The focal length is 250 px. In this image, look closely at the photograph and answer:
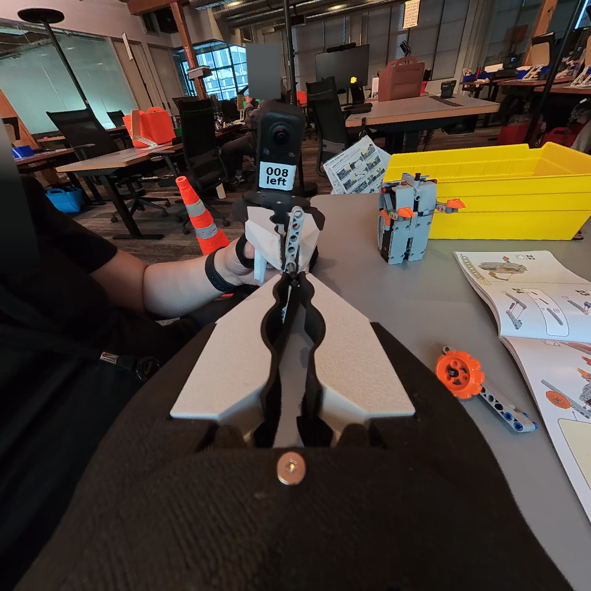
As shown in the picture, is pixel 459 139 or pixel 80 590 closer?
pixel 80 590

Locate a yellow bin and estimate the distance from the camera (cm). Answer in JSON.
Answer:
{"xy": [495, 191], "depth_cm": 36.3}

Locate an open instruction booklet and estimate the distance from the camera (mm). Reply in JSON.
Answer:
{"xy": [543, 303], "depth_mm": 267}

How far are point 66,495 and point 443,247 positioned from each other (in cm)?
53.7

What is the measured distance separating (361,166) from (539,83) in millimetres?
2965

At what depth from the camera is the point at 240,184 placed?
364.0 cm

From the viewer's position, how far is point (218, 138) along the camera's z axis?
10.653ft

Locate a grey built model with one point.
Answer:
[406,217]

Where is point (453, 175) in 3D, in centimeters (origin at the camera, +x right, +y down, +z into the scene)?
(33.8, -25.6, 53.0)

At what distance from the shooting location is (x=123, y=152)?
8.092 feet

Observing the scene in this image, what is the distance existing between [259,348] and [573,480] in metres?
0.24

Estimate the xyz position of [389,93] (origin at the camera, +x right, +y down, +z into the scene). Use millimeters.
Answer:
(831, -1790, 2199)

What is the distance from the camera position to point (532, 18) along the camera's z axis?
5.00m

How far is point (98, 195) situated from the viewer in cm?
366.7

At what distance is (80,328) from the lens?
0.25 meters

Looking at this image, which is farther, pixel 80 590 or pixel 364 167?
pixel 364 167

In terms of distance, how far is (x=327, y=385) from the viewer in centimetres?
7.1

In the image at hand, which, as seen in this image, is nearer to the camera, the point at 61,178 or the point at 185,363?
the point at 185,363

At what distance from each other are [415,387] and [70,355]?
287 millimetres

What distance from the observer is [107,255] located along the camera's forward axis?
14.81 inches
